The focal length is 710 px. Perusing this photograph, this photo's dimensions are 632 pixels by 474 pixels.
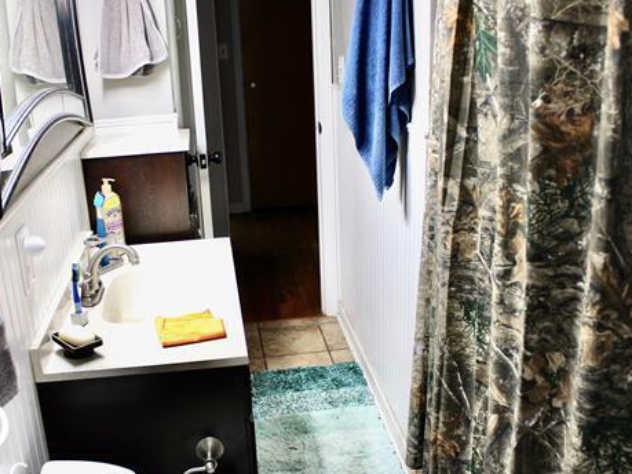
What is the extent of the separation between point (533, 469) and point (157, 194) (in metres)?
1.49

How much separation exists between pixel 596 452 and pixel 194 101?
5.27 ft

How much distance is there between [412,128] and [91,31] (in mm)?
1211

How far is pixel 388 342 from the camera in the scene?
7.68 ft

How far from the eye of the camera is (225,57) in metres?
4.55

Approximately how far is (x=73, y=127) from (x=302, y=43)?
111 inches

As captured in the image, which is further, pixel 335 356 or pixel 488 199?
pixel 335 356

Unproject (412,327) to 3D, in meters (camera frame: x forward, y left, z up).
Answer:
(2.05, -0.27, -0.26)

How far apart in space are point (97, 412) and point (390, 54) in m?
1.12

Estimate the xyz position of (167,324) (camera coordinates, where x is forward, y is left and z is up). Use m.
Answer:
(1.60, 0.34, -0.20)

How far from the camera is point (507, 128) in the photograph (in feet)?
3.52

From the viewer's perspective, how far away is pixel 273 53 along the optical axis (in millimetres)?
4611

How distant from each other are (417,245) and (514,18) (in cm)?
93

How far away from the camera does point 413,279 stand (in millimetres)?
1975

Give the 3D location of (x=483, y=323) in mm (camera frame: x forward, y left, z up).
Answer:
(1313, -304, -156)

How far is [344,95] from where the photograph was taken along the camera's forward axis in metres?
2.01

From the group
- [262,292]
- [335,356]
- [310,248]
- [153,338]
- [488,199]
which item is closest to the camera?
[488,199]

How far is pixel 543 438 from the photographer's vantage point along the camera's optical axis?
42.3 inches

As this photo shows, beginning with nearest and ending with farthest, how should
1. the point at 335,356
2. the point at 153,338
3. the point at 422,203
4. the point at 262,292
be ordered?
the point at 153,338 < the point at 422,203 < the point at 335,356 < the point at 262,292

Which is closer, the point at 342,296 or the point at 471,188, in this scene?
the point at 471,188

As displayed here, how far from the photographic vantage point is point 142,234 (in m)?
2.26

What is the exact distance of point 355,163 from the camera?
2605 millimetres

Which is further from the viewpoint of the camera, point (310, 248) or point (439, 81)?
point (310, 248)
